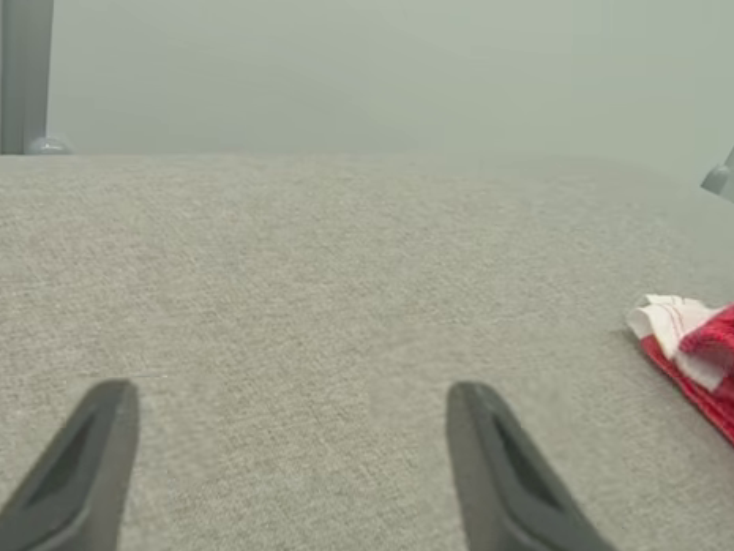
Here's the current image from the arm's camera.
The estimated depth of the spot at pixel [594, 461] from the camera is 0.242 m.
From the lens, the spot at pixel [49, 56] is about 0.542 m away.
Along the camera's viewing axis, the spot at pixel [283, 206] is 0.328 m out.
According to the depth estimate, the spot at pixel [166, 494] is 0.173 m from the camera.
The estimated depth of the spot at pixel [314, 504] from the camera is 0.187 m.
